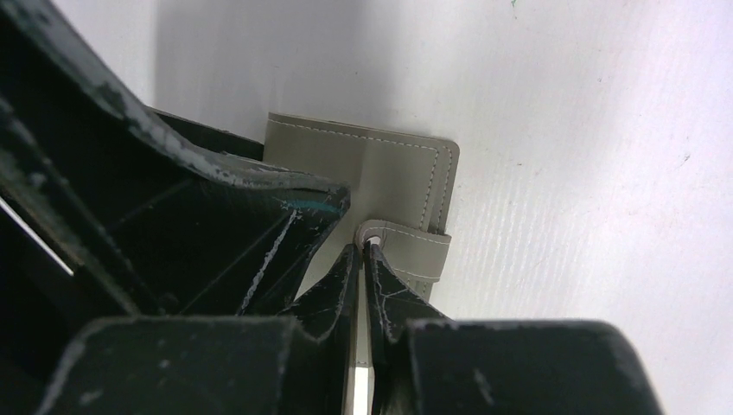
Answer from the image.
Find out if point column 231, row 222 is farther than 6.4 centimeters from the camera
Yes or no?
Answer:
yes
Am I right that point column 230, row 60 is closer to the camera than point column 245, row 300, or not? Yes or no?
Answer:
no
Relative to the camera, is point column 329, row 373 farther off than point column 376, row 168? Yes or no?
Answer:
no
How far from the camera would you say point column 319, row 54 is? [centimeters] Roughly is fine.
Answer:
15 centimeters
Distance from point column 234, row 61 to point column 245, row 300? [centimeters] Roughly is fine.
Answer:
10 centimeters
